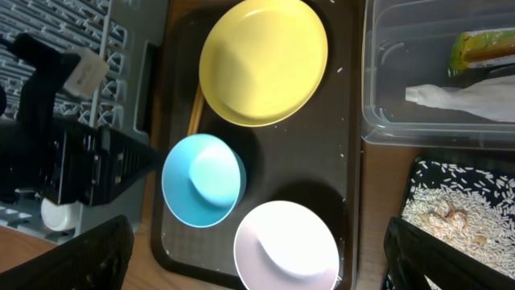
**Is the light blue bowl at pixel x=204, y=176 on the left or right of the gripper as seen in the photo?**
From what I can see, left.

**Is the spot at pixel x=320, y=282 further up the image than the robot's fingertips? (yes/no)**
No.

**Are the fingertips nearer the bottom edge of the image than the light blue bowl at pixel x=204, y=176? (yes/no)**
Yes.

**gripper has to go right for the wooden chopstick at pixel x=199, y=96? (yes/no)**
No

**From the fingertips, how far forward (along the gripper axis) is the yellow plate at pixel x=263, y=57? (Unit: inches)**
About 12.3 inches.

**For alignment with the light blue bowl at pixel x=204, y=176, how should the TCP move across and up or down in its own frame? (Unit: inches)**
Go 3.0 inches left and 5.1 inches down.

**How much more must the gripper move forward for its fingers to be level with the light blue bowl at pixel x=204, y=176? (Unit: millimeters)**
I'd say 256 millimeters.

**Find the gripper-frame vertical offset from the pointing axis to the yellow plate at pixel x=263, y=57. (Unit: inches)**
Move 1.1 inches up.

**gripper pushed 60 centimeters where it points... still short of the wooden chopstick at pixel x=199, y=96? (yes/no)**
No

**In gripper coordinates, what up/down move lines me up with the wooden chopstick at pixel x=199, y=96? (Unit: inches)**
Shift 1.1 inches down.

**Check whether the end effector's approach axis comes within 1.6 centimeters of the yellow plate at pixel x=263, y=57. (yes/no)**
No

